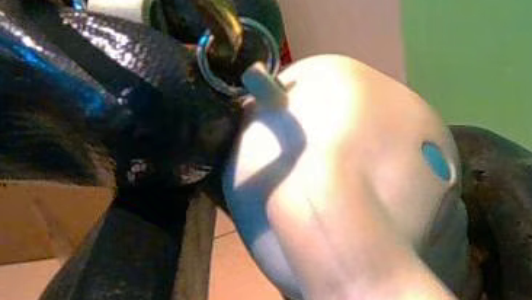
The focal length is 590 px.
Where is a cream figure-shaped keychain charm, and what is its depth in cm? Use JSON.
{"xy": [342, 184], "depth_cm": 6.4}
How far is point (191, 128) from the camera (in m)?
0.068
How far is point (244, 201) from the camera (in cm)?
6.8
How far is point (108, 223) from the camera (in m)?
0.069
